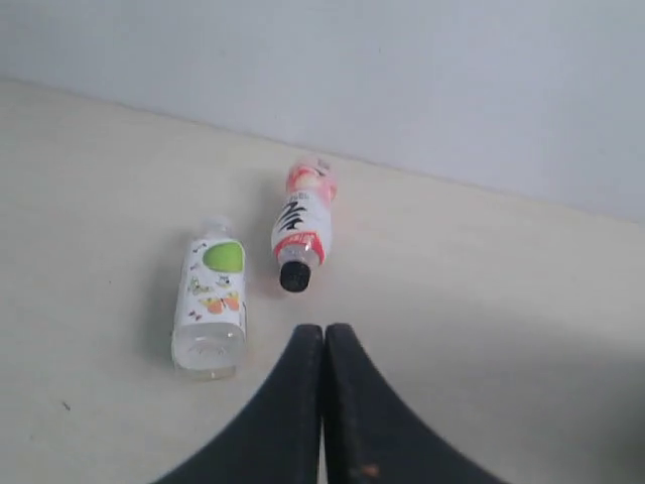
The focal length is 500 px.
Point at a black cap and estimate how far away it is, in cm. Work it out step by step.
Pixel: (294, 272)
Opposite edges: (295, 261), (295, 291)
Size in pixels = 291 - 261 = 30 px
True size ~ 3.0 cm
Depth = focal length * true size / size in pixels = 500 * 3.0 / 30 = 50.0 cm
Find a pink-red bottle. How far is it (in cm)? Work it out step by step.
Pixel: (300, 237)
Opposite edges: (278, 217), (331, 232)
Size in pixels = sqrt((331 - 278)**2 + (232 - 217)**2) = 55 px
True size ~ 6.1 cm
Depth = focal length * true size / size in pixels = 500 * 6.1 / 55 = 55.5 cm
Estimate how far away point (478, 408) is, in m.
0.438
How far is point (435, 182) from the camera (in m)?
0.716
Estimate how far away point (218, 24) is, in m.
0.697
